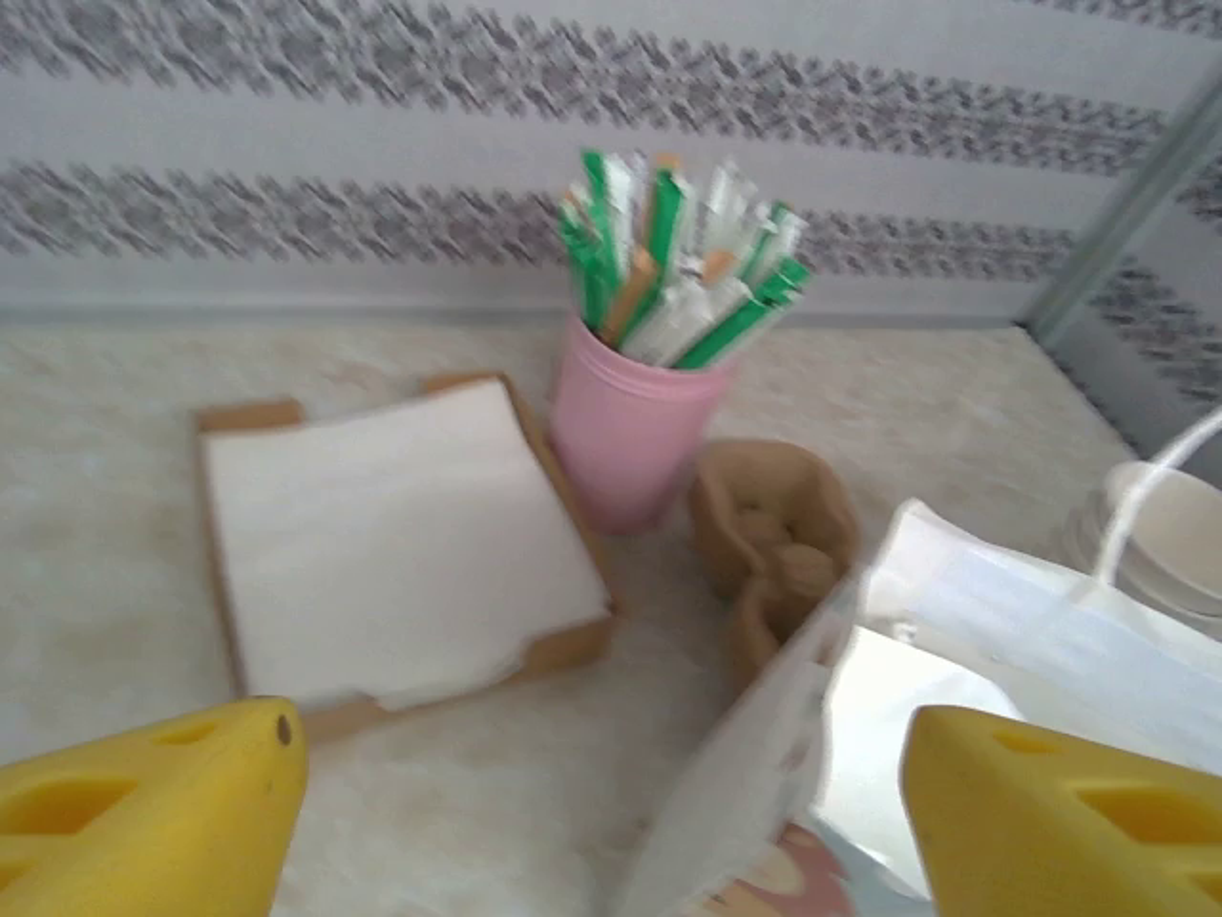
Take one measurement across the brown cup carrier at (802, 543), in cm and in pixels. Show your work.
Actual size ≈ 10.5 cm
Edges: (707, 572), (859, 526)
Size in the image = sqrt((859 - 707)^2 + (572 - 526)^2) = 159 px
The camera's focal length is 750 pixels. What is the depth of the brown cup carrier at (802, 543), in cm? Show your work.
Depth = focal length * actual size / size in the image = 750 * 10.5 / 159 = 49.5 cm
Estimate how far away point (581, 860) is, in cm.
39.3
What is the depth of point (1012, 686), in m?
0.26
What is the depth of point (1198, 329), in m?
0.75
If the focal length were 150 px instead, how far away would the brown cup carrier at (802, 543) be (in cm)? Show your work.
Depth = focal length * actual size / size in the image = 150 * 10.5 / 159 = 9.9 cm
